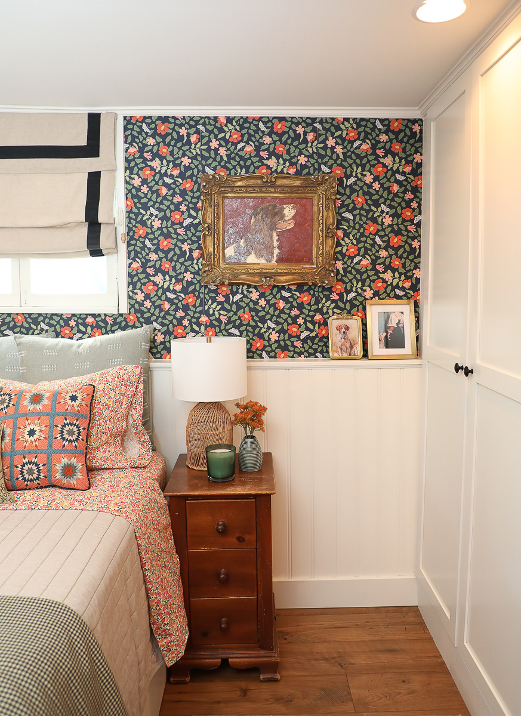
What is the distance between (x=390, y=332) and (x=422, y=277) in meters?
0.31

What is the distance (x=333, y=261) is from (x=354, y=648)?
1.79 metres

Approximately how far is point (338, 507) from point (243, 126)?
194 cm

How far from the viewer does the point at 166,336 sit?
8.87 feet

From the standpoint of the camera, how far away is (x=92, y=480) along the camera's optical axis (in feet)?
7.07

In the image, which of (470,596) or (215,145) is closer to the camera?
(470,596)

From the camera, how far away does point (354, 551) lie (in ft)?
9.14

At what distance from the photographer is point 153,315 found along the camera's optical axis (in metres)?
2.70

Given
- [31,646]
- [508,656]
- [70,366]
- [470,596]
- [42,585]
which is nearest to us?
[31,646]

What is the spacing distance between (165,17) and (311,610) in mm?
2631

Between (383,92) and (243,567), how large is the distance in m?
2.13

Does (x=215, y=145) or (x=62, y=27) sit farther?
(x=215, y=145)

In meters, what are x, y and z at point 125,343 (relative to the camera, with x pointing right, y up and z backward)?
(-0.63, 0.07, -2.54)

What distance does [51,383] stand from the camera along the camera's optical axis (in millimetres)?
2320

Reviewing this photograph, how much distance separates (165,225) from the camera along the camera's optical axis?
2.66 m

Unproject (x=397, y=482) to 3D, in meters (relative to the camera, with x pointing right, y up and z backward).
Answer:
(0.69, -0.63, -2.76)

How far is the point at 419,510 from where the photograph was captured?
274cm

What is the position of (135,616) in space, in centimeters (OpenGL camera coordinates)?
(-40, -82, -172)

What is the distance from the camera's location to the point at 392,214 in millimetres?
2691

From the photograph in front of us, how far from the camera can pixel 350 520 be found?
2.77m

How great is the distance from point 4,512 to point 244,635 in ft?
3.62

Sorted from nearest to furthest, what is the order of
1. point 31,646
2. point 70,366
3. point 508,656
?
1. point 31,646
2. point 508,656
3. point 70,366

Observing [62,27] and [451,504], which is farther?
[451,504]
